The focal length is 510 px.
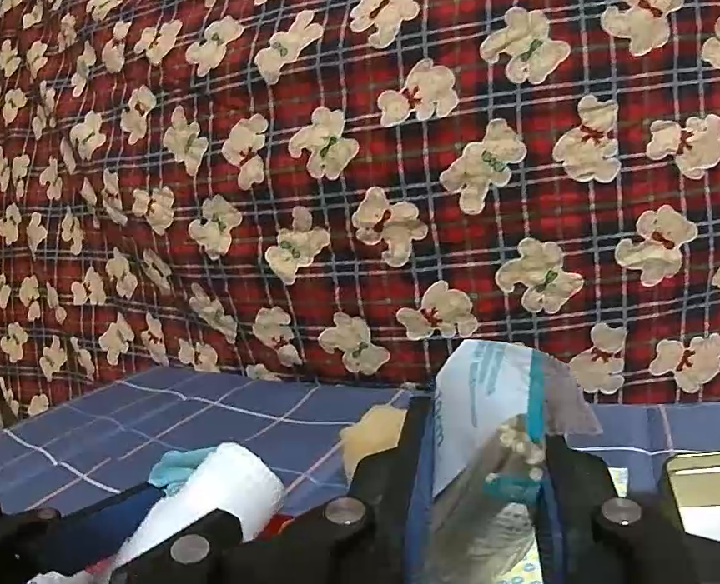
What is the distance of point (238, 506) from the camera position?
0.523 ft

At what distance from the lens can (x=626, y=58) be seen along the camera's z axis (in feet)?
1.170

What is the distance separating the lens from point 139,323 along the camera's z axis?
69.9 centimetres

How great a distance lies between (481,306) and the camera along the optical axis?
18.14 inches

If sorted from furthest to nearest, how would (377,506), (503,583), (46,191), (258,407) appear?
1. (46,191)
2. (258,407)
3. (503,583)
4. (377,506)

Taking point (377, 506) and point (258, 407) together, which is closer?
point (377, 506)

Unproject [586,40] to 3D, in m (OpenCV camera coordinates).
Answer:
(0.182, -0.216, 0.365)

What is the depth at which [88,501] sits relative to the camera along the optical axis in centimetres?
33.1

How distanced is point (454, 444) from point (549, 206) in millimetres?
359

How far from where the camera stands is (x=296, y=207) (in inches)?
19.95

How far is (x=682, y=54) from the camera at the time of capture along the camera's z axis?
33.8 centimetres

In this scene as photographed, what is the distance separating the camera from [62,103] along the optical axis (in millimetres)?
642

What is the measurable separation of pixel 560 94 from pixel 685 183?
134 millimetres

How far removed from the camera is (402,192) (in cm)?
46.1

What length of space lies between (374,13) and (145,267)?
42.9 centimetres

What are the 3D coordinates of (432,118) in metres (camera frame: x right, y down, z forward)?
(0.060, -0.153, 0.431)

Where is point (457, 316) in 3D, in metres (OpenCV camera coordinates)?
(0.091, 0.024, 0.473)

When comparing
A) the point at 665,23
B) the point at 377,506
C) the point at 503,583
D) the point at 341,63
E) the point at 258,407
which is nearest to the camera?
the point at 377,506

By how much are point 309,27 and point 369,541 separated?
50.3 centimetres

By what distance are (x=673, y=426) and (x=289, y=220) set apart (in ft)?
1.352

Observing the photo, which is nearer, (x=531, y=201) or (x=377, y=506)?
(x=377, y=506)

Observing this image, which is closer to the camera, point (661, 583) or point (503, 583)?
point (661, 583)

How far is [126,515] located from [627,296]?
0.415 m
